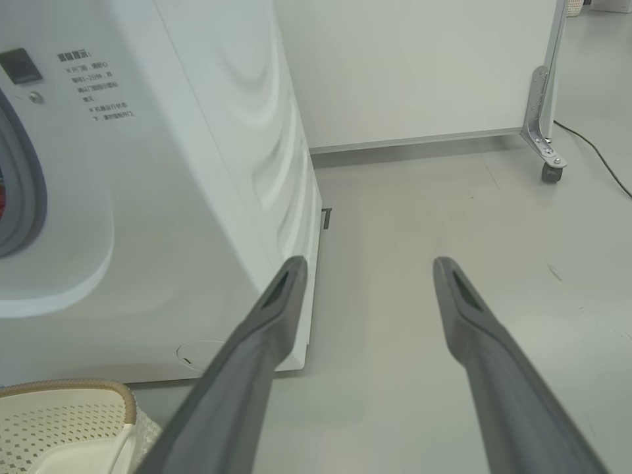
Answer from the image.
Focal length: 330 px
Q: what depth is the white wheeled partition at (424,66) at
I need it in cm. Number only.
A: 81.0
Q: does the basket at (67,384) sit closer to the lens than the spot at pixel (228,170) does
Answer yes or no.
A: no
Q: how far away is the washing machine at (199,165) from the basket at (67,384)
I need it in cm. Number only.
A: 37.1
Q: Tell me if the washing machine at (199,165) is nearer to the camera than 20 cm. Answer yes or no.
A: no
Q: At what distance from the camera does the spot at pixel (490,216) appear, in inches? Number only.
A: 29.3
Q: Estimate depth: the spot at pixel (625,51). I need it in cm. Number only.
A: 145.3
